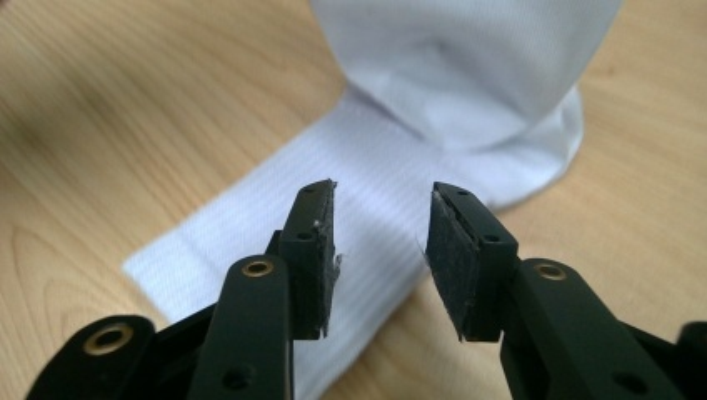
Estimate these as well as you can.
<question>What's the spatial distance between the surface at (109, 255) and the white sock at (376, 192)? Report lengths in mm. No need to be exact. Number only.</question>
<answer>102</answer>
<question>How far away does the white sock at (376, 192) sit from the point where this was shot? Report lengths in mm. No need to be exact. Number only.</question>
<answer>136</answer>
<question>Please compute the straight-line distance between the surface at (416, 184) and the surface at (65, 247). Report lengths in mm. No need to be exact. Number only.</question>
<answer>134</answer>
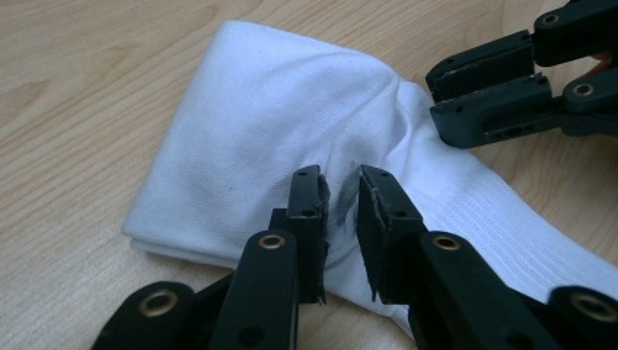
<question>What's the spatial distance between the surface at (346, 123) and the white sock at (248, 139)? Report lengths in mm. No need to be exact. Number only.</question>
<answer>30</answer>
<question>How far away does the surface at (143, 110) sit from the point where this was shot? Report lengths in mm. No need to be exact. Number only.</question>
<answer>127</answer>
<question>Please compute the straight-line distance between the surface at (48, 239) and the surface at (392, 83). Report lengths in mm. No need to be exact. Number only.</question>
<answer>121</answer>
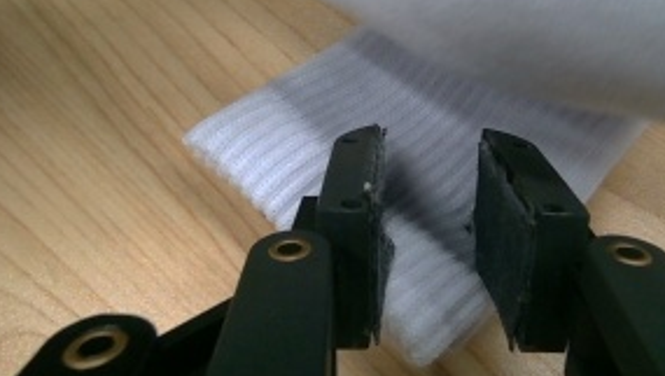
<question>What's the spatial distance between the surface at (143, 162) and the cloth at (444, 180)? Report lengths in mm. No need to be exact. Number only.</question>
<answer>78</answer>
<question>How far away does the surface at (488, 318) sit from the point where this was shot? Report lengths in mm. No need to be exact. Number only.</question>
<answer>93</answer>
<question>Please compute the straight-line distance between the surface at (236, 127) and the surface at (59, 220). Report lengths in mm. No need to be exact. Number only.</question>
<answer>53</answer>
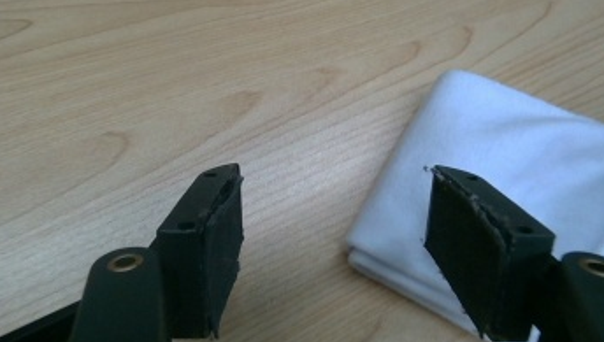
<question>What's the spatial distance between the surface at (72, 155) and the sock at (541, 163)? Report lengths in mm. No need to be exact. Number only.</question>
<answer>152</answer>
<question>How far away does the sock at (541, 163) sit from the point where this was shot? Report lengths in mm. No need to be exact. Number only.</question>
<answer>120</answer>
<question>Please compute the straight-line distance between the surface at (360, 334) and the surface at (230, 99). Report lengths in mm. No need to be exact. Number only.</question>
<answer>95</answer>
